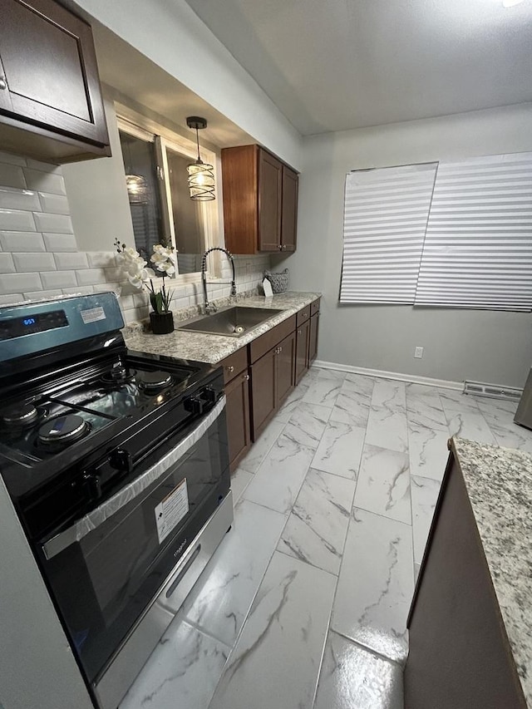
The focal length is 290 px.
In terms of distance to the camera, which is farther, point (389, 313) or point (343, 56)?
point (389, 313)

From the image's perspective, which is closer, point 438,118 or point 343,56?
point 343,56

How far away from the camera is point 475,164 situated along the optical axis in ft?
8.14

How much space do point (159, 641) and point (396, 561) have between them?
107 cm

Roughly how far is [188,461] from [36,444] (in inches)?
18.7

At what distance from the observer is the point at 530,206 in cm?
243

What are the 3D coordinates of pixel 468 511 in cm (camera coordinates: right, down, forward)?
(42, 32, 59)

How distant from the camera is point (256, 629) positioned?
114 cm

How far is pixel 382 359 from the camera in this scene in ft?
10.7

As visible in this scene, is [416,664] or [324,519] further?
[324,519]

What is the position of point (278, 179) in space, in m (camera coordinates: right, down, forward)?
(0.12, -1.60, 2.64)

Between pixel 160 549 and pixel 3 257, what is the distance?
1.26 meters

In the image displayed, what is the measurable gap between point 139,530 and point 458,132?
355 centimetres

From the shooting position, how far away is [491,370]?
112 inches

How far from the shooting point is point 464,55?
169 cm

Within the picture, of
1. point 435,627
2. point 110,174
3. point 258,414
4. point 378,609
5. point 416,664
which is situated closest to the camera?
point 435,627

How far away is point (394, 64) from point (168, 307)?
205 centimetres

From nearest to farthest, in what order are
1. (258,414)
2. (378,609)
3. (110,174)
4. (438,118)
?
(378,609) → (110,174) → (258,414) → (438,118)

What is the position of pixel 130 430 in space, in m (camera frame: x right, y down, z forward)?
(-0.38, 0.22, 0.81)

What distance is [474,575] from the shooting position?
1.77 ft

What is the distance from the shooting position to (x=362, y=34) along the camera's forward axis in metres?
1.53

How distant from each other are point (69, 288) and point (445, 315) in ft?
10.3

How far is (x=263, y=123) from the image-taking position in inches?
85.2
